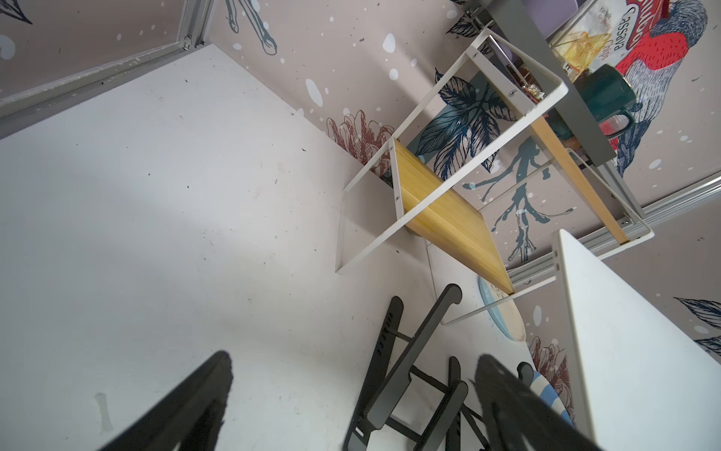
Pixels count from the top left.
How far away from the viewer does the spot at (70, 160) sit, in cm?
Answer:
27.1 cm
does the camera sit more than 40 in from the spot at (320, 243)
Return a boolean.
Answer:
false
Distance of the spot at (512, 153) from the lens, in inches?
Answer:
27.9 in
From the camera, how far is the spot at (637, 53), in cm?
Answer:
52.7 cm
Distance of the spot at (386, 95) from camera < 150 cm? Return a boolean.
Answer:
true
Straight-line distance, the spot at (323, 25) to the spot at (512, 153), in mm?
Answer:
576 mm
